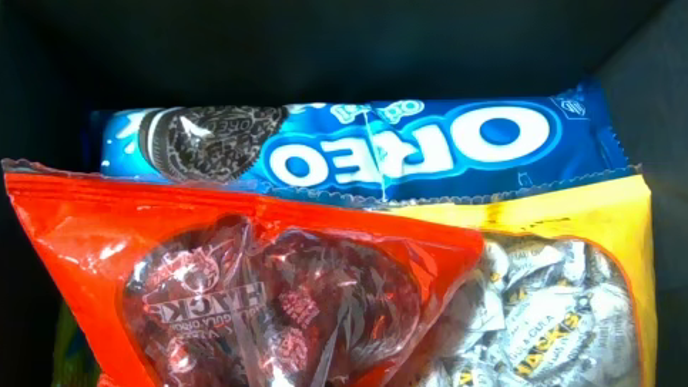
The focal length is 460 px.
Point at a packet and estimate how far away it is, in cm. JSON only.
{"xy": [403, 151], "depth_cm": 13.8}
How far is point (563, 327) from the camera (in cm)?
11.0
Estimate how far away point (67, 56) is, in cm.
13.5
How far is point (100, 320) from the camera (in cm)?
9.1
